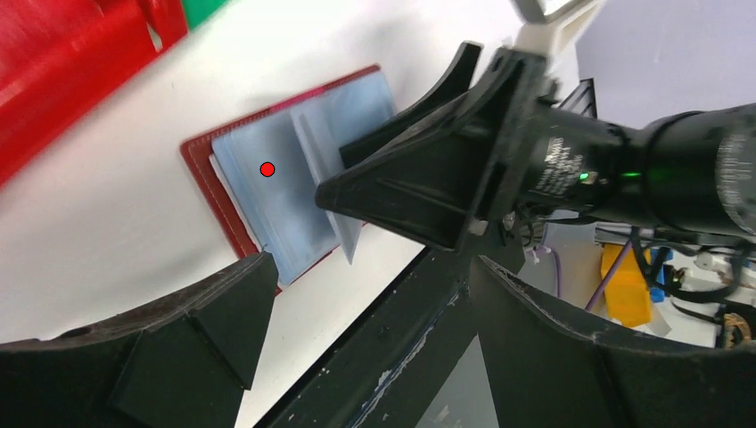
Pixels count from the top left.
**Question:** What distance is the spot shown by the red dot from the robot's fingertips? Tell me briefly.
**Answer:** approx 11 centimeters

